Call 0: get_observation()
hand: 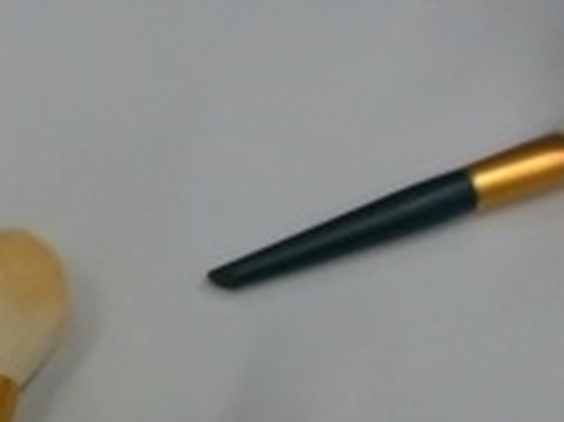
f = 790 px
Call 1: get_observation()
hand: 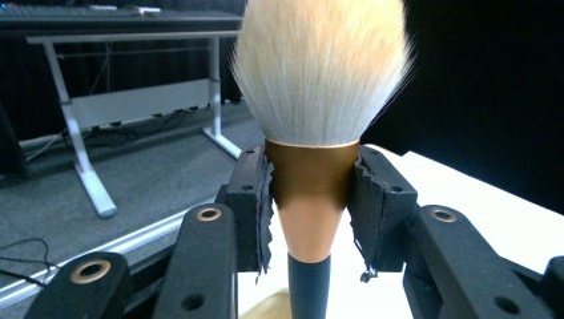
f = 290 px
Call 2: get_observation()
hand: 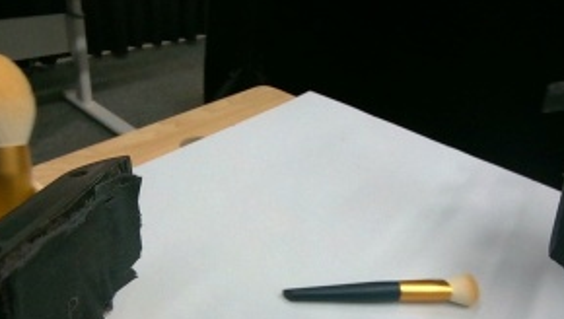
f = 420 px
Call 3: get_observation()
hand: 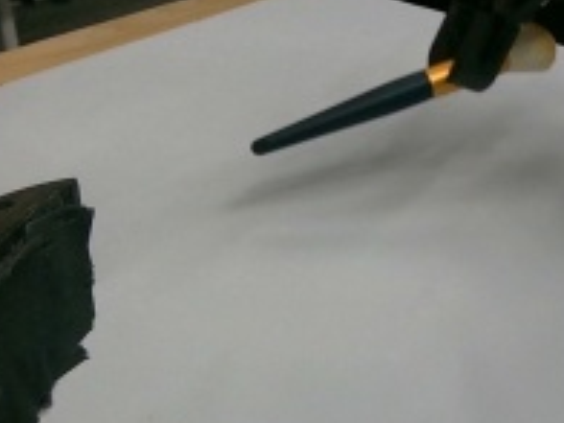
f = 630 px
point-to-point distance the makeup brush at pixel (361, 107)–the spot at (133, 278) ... 14 centimetres
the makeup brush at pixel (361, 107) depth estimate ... 32 centimetres
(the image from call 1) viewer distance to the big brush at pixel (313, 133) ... 8 centimetres
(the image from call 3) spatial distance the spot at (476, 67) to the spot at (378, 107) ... 5 centimetres
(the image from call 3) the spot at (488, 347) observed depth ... 27 centimetres
